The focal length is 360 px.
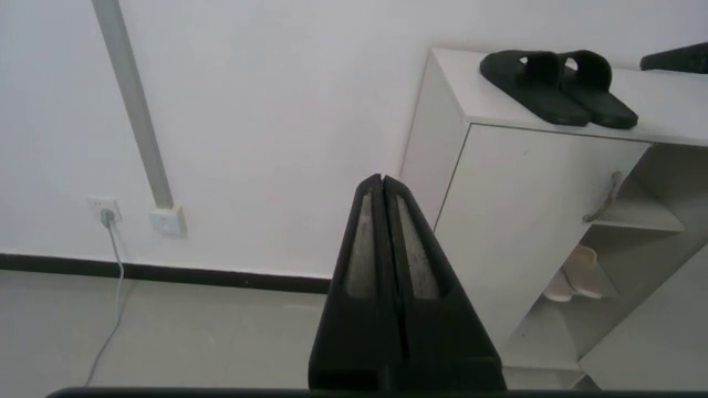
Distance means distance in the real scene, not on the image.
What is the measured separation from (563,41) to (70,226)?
851 millimetres

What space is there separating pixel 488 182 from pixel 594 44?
11.94 inches

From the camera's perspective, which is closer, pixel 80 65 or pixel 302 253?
pixel 80 65

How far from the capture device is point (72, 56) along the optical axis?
0.469m

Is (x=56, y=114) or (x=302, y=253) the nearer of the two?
(x=56, y=114)

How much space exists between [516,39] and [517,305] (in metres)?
0.361

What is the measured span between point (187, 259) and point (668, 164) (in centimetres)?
80.8

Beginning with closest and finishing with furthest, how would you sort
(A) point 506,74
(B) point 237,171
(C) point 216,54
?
(A) point 506,74, (C) point 216,54, (B) point 237,171

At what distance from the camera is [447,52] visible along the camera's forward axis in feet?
1.498

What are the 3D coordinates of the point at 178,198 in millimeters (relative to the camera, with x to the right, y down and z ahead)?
(-294, -7, 613)

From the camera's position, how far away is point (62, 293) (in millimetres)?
694

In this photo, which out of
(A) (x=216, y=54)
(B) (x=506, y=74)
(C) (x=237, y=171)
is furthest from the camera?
(C) (x=237, y=171)

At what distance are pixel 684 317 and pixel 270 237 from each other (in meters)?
0.626

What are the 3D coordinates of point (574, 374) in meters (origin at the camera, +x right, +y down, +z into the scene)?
(0.421, 0.325, 0.673)

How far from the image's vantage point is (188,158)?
56.6cm

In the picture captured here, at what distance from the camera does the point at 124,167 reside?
57.3 cm

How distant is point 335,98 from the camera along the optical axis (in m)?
0.511

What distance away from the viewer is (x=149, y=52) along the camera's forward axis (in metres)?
0.468

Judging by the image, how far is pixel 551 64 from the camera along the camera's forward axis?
0.365m

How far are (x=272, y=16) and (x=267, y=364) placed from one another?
22.53 inches

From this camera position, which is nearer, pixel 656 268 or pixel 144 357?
pixel 656 268

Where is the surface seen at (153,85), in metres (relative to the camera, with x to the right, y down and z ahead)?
(-0.273, -0.161, 0.494)

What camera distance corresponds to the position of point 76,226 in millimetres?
648
